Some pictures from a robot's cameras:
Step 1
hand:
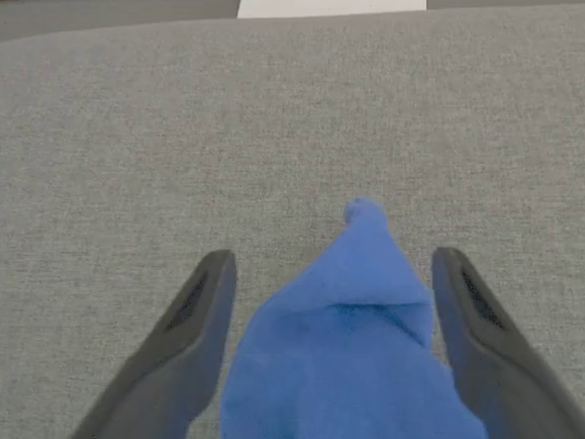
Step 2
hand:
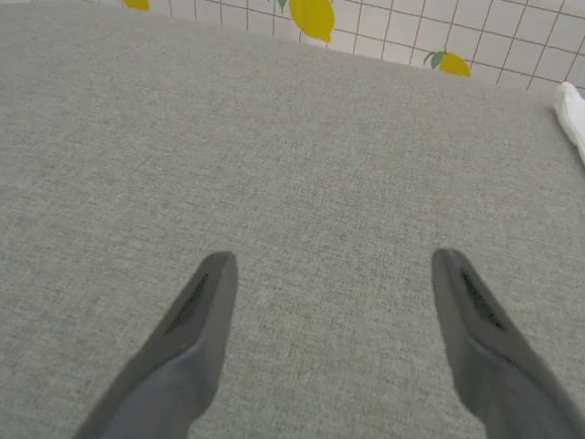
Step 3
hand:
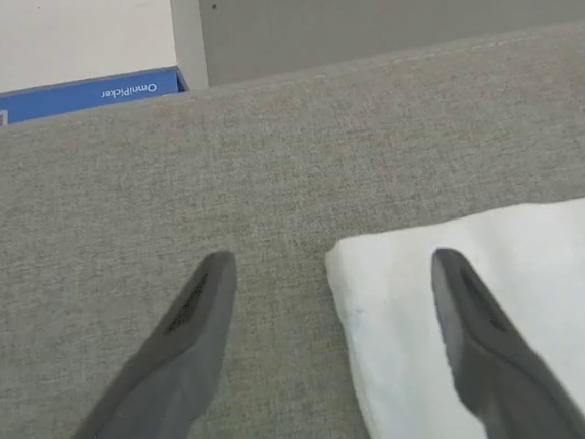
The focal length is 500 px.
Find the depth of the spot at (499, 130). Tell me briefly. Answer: I'd say 16.7cm.
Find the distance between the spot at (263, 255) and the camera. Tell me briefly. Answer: 15.6cm, roughly.
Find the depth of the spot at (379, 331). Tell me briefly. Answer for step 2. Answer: The spot at (379, 331) sits about 16.9cm away.
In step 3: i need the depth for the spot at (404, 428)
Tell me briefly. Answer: Somewhere near 13.3cm.
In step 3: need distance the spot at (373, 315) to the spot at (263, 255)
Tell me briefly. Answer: That's roughly 3.9cm.
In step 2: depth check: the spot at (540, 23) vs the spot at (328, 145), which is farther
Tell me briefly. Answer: The spot at (540, 23) is farther.
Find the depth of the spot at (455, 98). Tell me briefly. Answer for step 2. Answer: Depth: 30.9cm.
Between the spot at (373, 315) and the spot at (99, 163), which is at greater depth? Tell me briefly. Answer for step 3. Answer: That would be the spot at (99, 163).
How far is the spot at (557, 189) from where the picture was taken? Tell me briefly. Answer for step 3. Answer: Roughly 15.6cm.
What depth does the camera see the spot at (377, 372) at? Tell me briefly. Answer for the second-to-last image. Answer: That's 15.6cm.
